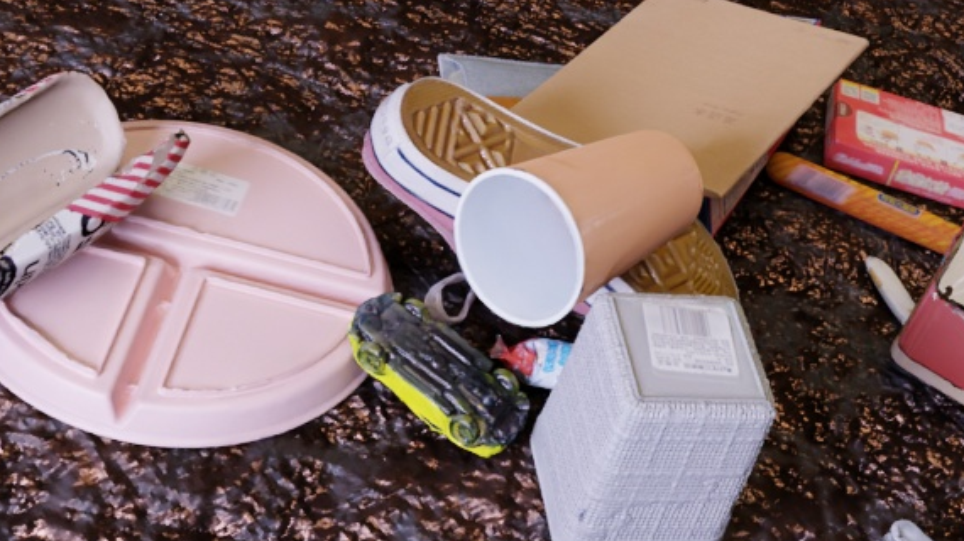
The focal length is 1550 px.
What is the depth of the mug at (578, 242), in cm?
77.9
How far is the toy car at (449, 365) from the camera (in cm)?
80.1
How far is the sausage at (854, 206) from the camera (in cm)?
101.2
